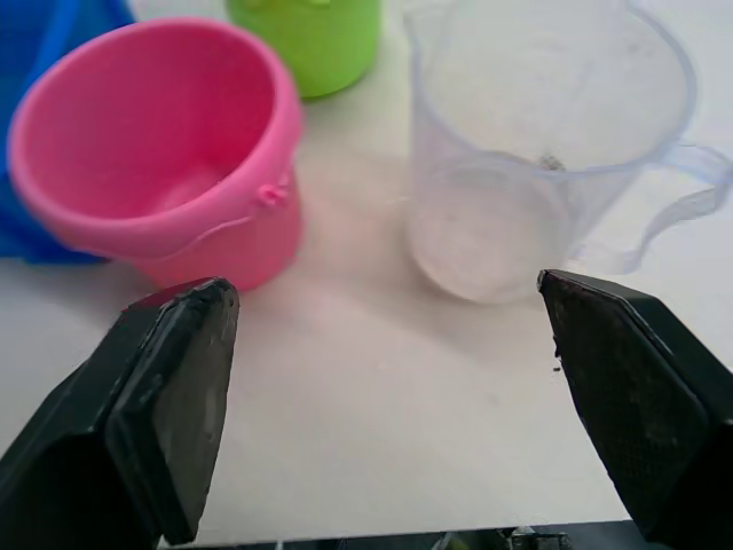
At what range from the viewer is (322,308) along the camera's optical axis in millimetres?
216

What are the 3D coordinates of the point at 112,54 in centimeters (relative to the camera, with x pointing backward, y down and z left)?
(-17.6, -8.6, 10.1)

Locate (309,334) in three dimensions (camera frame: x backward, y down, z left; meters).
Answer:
(-0.211, 0.029, 0.027)

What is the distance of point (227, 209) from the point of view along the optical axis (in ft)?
0.501

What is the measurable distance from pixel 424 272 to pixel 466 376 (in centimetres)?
5.4

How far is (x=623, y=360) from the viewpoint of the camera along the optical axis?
0.069 m

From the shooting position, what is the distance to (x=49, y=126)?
0.549 ft

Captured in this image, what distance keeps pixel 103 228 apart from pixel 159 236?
0.057 feet

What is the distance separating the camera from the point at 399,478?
0.184 metres

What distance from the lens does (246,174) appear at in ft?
0.502

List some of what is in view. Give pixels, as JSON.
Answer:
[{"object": "cup", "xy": [538, 150]}]

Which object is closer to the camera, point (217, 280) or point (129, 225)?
point (217, 280)

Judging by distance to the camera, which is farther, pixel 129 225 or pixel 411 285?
pixel 411 285

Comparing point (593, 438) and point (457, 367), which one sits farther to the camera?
point (457, 367)

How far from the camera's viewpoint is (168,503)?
0.060 m

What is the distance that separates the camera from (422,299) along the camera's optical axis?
0.215 metres

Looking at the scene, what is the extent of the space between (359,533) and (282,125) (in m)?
0.160

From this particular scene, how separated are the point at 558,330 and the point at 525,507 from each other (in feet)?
0.384
